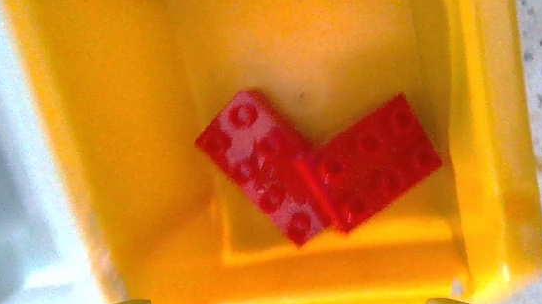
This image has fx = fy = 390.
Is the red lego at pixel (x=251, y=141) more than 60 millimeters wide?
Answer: No
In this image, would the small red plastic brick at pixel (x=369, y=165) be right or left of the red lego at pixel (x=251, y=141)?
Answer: right
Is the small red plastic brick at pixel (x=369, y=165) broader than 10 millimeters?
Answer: Yes
